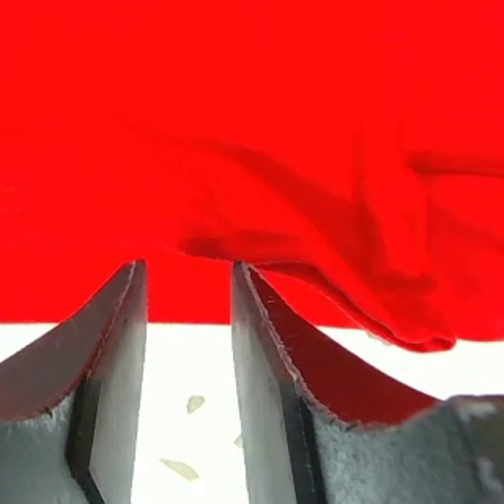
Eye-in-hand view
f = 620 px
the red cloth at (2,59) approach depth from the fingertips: 4.5 centimetres
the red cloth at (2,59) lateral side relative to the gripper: Left
